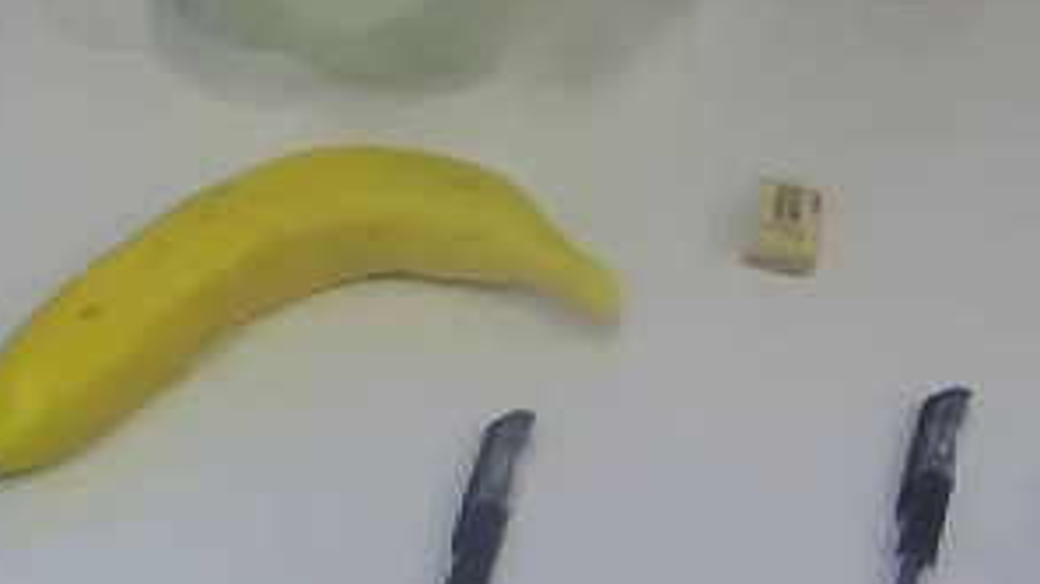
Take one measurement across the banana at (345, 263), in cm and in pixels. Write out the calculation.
Physical size ≈ 16.8 cm
Edge pixels: (2, 353), (541, 213)
Size in the image = √((541 − 2)² + (353 − 213)²) = 557 px
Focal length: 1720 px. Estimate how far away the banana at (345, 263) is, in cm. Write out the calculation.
Depth = focal length × physical size / size in the image = 1720 × 16.8 / 557 = 51.9 cm
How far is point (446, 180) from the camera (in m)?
0.517
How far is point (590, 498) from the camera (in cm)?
48.0
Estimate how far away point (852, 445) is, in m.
0.501
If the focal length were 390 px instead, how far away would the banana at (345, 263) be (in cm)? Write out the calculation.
Depth = focal length × physical size / size in the image = 390 × 16.8 / 557 = 11.8 cm
